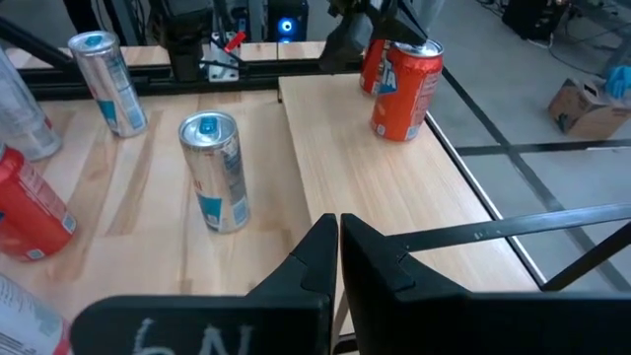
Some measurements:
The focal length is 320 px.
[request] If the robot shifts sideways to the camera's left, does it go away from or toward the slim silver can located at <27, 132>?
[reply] toward
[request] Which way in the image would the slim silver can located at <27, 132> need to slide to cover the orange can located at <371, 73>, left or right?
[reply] right
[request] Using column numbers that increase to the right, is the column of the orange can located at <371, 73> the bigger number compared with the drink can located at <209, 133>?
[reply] yes
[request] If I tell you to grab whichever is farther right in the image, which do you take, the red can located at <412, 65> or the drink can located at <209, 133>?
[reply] the red can
